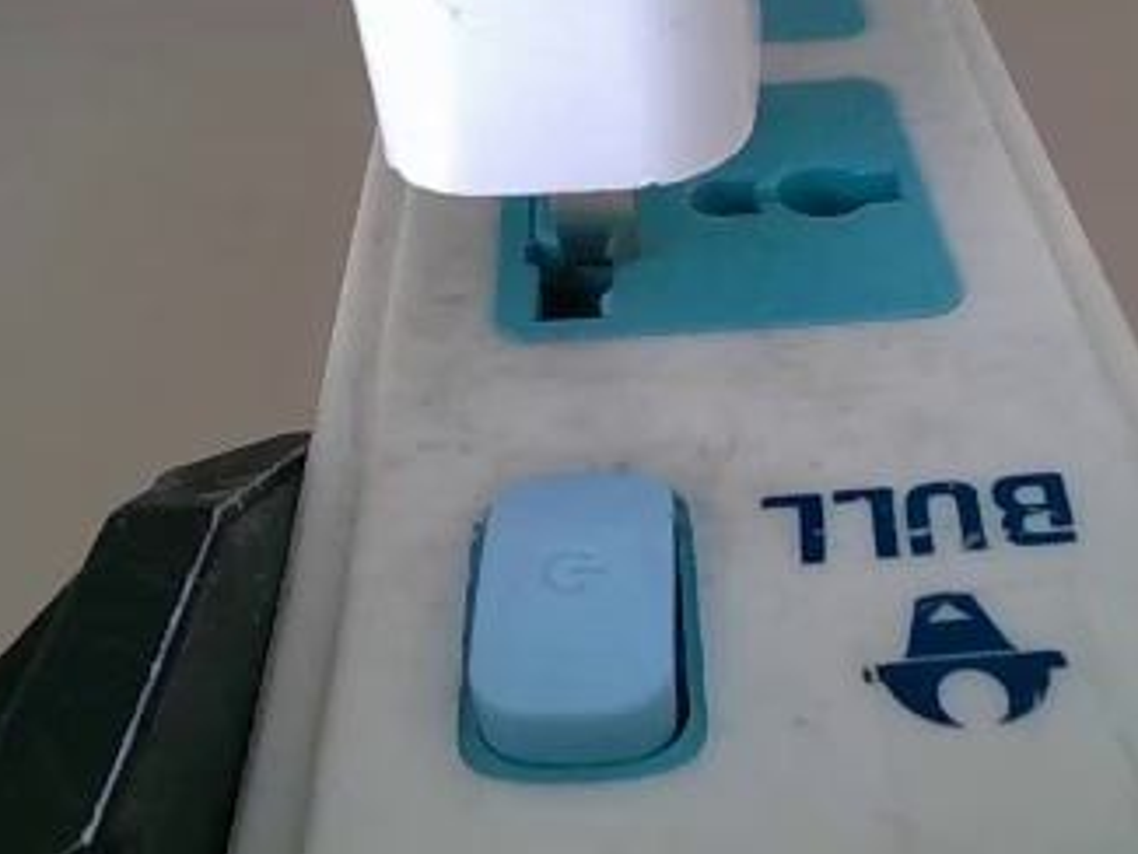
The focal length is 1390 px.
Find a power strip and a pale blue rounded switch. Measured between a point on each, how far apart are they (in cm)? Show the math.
Power strip: at (1010, 768), depth ~ 6.7 cm
Pale blue rounded switch: at (576, 610), depth ~ 7.2 cm
Difference across the image ~ 2.2 cm
Depth difference = 7.2 - 6.7 = 0.5 cm
Straight-line distance = sqrt(difference across the image**2 + depth difference**2) = sqrt(2.2**2 + 0.5**2) = 2.3 cm
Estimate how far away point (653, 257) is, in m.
0.099
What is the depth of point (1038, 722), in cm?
6.8
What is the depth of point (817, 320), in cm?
9.2
